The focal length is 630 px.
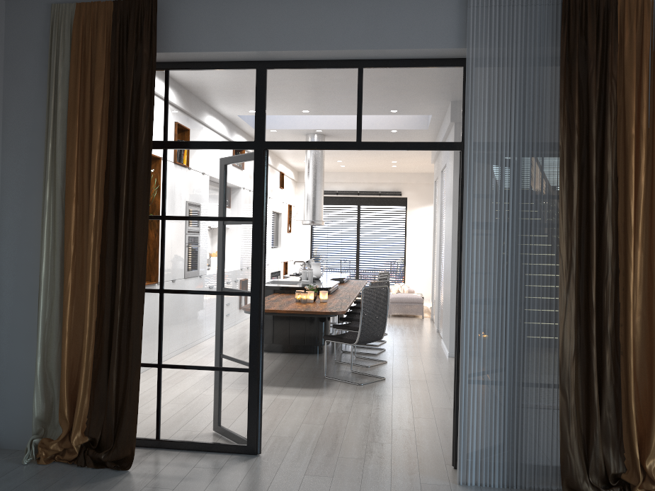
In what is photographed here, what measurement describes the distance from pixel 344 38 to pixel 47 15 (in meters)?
2.04

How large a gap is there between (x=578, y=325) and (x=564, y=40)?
1.69 metres

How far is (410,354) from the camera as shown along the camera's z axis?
8360 millimetres

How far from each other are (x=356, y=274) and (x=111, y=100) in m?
13.1

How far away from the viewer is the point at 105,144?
413 cm

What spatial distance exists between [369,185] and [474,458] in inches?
519

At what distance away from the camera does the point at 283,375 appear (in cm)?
687

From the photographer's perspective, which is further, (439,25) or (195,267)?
(195,267)

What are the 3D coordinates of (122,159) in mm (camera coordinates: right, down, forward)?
(-1355, -567, 4108)

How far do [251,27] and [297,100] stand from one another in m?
0.56

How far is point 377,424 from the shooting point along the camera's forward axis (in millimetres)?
5123

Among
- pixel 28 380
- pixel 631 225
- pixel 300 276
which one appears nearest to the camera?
pixel 631 225

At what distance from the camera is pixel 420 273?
16.6 meters

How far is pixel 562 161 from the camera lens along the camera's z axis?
3711 mm

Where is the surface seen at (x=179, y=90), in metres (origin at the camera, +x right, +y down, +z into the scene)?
(-1.03, -1.08, 4.35)

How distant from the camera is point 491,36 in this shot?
153 inches

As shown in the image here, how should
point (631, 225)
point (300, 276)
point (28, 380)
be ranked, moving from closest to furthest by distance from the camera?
point (631, 225) → point (28, 380) → point (300, 276)

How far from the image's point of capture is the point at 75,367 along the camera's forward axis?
410 centimetres

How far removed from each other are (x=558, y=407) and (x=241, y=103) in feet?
9.28

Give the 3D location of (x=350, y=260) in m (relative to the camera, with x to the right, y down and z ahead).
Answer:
(0.63, 0.39, 17.01)

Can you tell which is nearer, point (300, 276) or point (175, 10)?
point (175, 10)

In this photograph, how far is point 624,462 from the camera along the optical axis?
12.1ft
